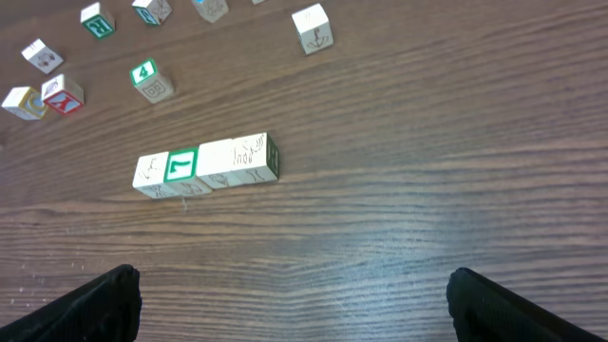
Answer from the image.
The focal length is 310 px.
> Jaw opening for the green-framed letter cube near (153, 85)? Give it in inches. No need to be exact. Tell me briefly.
1 inch wide.
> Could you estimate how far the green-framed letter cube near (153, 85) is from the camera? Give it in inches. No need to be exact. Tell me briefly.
Maybe 13 inches.
